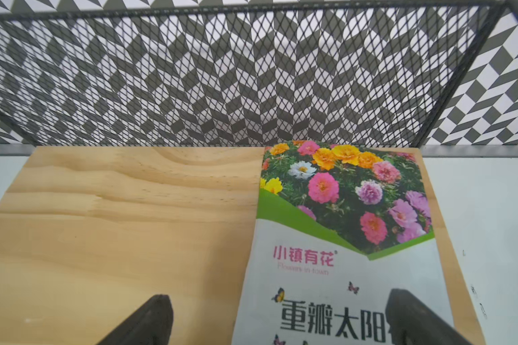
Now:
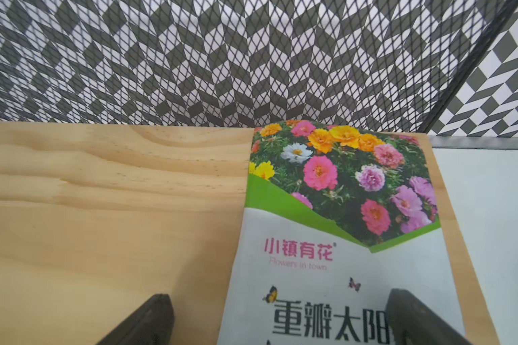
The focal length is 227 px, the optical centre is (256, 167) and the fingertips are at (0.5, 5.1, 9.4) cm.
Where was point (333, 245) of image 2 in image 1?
[334, 253]
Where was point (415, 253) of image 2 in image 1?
[410, 261]
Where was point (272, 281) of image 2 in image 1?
[280, 283]
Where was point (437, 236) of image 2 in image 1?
[431, 246]
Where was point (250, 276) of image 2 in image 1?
[261, 279]
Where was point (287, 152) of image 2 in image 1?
[294, 169]
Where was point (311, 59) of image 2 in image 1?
[314, 78]
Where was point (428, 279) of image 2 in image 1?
[422, 284]
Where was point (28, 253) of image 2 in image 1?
[69, 257]
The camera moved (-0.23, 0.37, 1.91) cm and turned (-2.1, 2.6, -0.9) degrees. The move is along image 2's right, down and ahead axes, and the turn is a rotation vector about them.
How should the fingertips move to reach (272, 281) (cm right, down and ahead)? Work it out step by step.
In image 1: (280, 283)
Lens distortion: small
With the camera's turn undone = (280, 283) rotated by (2.1, -2.6, 0.9) degrees = (268, 273)
Disparity in y = 273 - 281 = -8 px, too small to triangulate
Depth: about 10.3 cm
Right of the camera: about 0.7 cm
Down from the camera: about 4.8 cm
Offset = (right, down, depth) - fingertips = (0.7, 4.8, 10.3) - (0.5, 5.1, 9.4) = (0.2, -0.3, 0.9) cm
Between the fingers? maybe
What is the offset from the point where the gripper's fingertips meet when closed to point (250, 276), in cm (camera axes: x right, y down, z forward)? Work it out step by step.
In image 1: (261, 279)
Lens distortion: small
With the camera's turn undone = (261, 279) rotated by (2.1, -2.6, 0.9) degrees = (249, 269)
Disparity in y = 269 - 276 = -7 px, too small to triangulate
Depth: about 10.4 cm
Right of the camera: about -0.3 cm
Down from the camera: about 4.6 cm
Offset = (right, down, depth) - fingertips = (-0.3, 4.6, 10.4) - (0.5, 5.1, 9.4) = (-0.8, -0.5, 1.0) cm
Between the fingers? maybe
